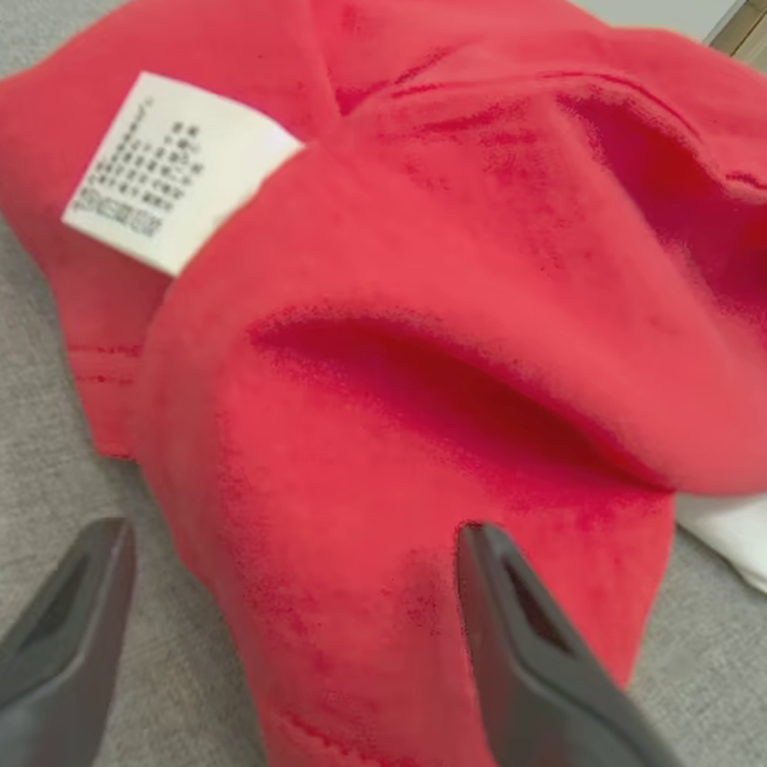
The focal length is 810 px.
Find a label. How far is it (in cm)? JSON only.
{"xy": [192, 147], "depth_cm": 11.1}
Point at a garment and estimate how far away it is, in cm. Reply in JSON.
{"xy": [478, 329], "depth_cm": 10.5}
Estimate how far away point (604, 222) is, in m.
0.121
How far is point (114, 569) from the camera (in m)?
0.094
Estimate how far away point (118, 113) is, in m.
0.119
